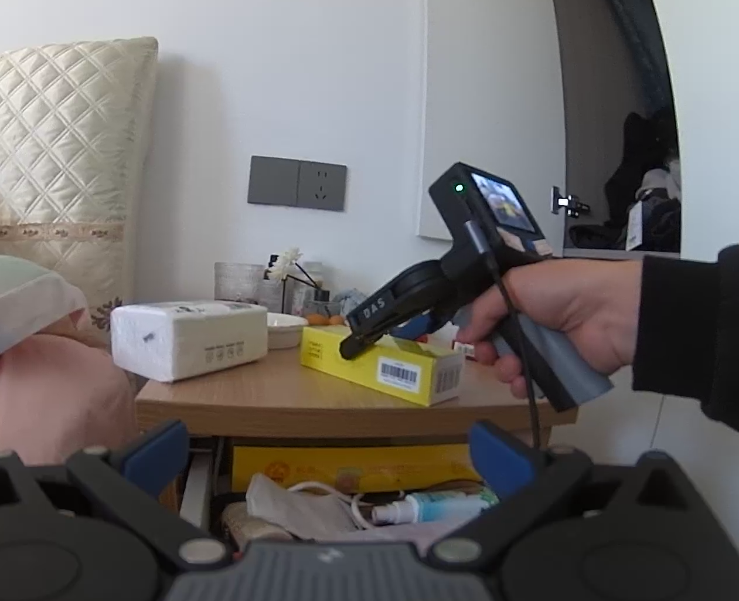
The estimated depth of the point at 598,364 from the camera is 23.8 centimetres.
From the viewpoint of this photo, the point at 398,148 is 79.8 centimetres away.
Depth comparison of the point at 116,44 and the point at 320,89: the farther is the point at 320,89.
